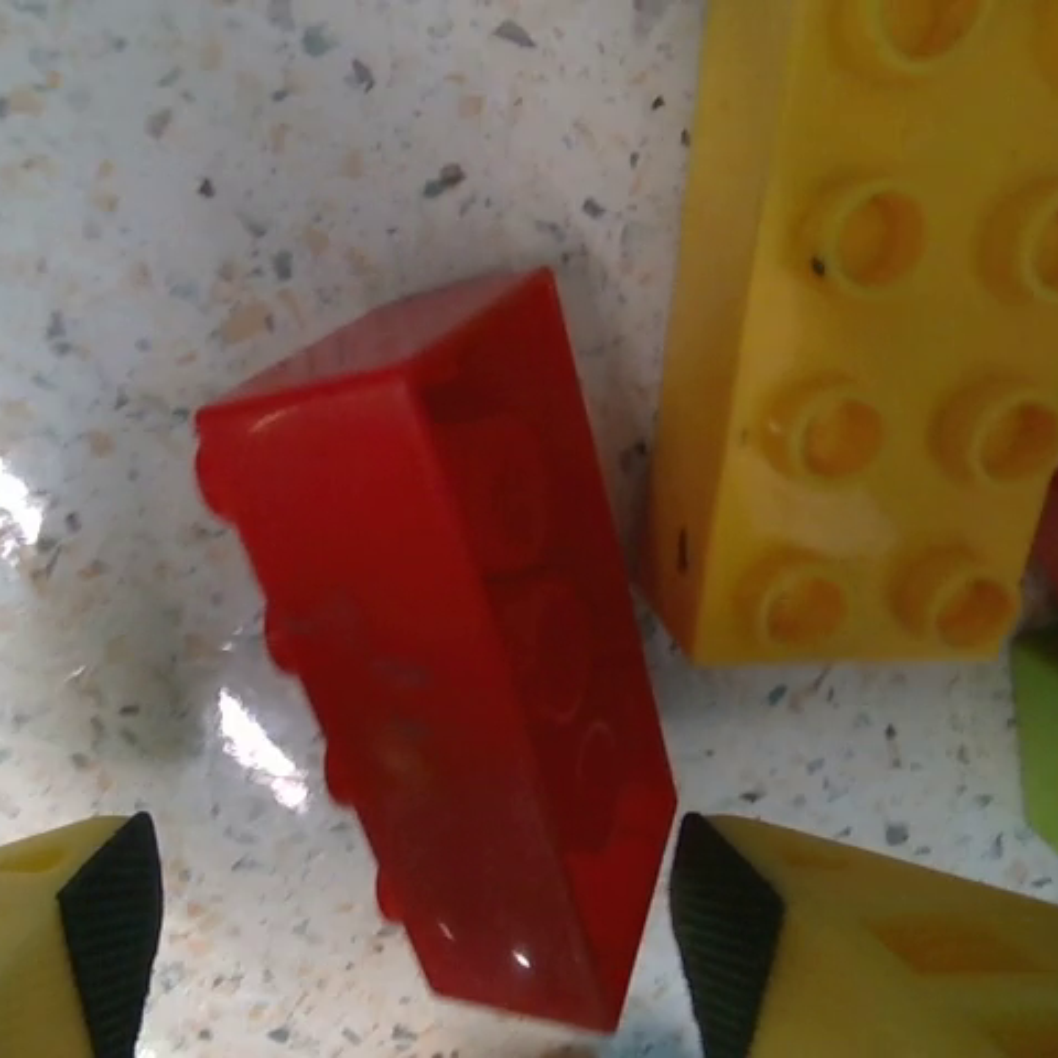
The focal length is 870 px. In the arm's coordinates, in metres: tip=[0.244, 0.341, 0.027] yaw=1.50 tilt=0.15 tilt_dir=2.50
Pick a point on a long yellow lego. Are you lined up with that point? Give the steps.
Long yellow lego: at (862, 331)
Where the gripper would land: (415, 858)
Gap right in the image ≈ 0.038 m
Gap up in the image ≈ 0.055 m
Image right, in the arm's axes = (cos(yaw), sin(yaw)) = (cos(1.50), sin(1.50)) = (0.071, 0.997)
Image up, in the arm's axes = (-sin(yaw), cos(yaw)) = (-0.997, 0.071)
Move = gap right × image right + gap up × image up = 0.038 × (0.071, 0.997) + 0.055 × (-0.997, 0.071) = (-0.052, 0.042) m
Goal = tip + move = (0.244, 0.341) + (-0.052, 0.042) = (0.192, 0.383) m
Distance to move = √((-0.052)² + 0.042²) = 0.067 m
Lined up (within 0.02 m)? 0.067 ≥ 0.02, so no
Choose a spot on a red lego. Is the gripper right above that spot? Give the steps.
Red lego: at (455, 728)
Where the gripper would land: (415, 858)
Gap right in the image ≈ 0.002 m
Gap up in the image ≈ 0.026 m
Image right, in the arm's axes = (cos(yaw), sin(yaw)) = (cos(1.50), sin(1.50)) = (0.071, 0.997)
Image up, in the arm's axes = (-sin(yaw), cos(yaw)) = (-0.997, 0.071)
Move = gap right × image right + gap up × image up = 0.002 × (0.071, 0.997) + 0.026 × (-0.997, 0.071) = (-0.026, 0.004) m
Goal = tip + move = (0.244, 0.341) + (-0.026, 0.004) = (0.218, 0.345) m
Distance to move = √((-0.026)² + 0.004²) = 0.026 m
Lined up (within 0.02 m)? 0.026 ≥ 0.02, so no
